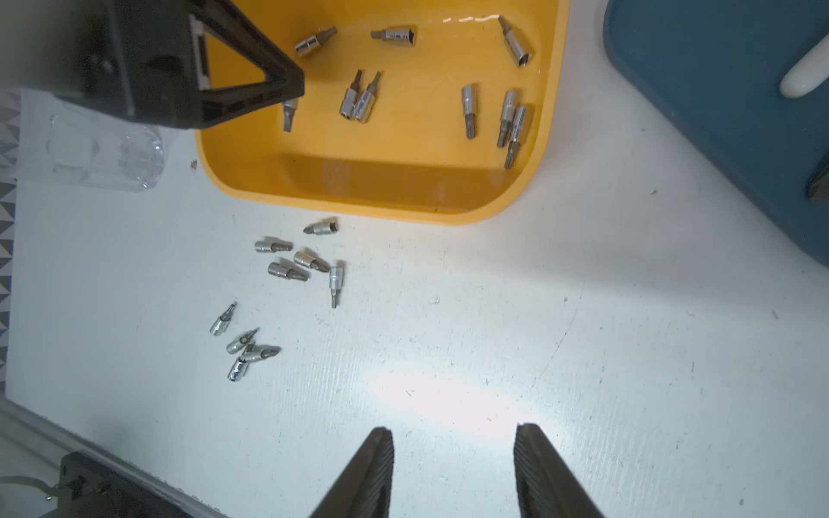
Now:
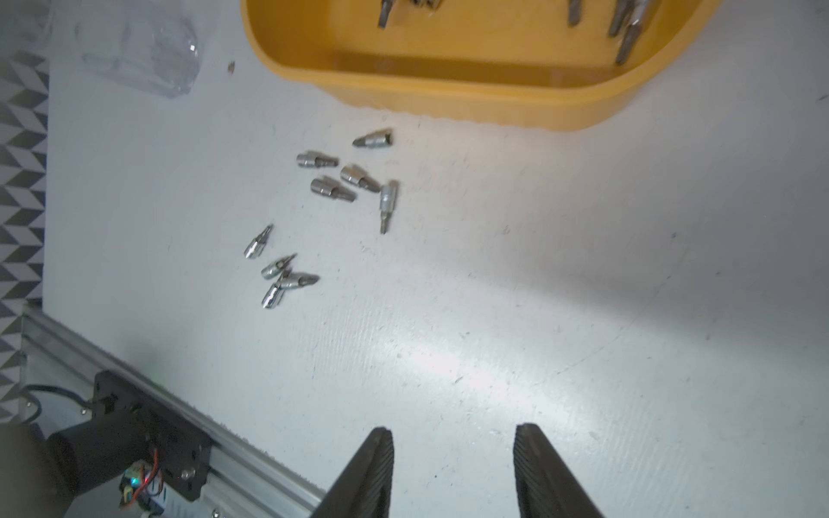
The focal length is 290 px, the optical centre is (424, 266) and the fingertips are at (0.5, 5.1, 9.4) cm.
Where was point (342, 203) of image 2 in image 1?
[297, 282]
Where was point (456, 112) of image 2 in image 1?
[388, 216]
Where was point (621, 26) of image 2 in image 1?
[505, 140]
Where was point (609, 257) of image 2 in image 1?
[519, 319]
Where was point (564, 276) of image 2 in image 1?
[486, 336]
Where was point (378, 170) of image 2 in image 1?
[327, 252]
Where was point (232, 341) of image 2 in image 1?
[201, 413]
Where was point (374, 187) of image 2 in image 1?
[324, 268]
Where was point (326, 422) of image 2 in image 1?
[293, 484]
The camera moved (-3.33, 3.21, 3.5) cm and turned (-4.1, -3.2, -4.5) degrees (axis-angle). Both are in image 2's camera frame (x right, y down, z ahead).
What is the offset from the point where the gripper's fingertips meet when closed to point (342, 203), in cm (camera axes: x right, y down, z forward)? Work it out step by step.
In image 1: (297, 282)
Lens distortion: small, but non-square pixels can throw off triangulation
Depth ≈ 22.7 cm
Right of the camera ≈ -6.4 cm
Down from the camera ≈ -4.6 cm
From the fingertips = (right, down, depth) − fingertips = (-6.4, -4.6, 22.7) − (0.5, 5.1, 9.4) = (-6.9, -9.7, 13.3) cm
Is that point where the fingertips would close? no
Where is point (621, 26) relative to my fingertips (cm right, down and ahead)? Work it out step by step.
In image 1: (505, 140)
Lens distortion: small
Without the rotation = (505, 140) rotated by (4.1, 3.2, 4.5) degrees = (537, 120)
Shift in y = 120 − 26 = 94 px
Pixels from centre = 120 − 266 = -146 px
Depth = (focal length × move down − pixels from centre × move ahead) ÷ shift = (290 × 3.21 − (-146) × 3.5) ÷ 94 = (930.9 − (-511)) ÷ 94 = 1441.9 ÷ 94 = 15.3 cm
Right of the camera ≈ 10.4 cm
Down from the camera ≈ -11.9 cm
From the fingertips = (right, down, depth) − fingertips = (10.4, -11.9, 15.3) − (0.5, 5.1, 9.4) = (9.9, -17.0, 5.9) cm
Is that point where the fingertips would close? no
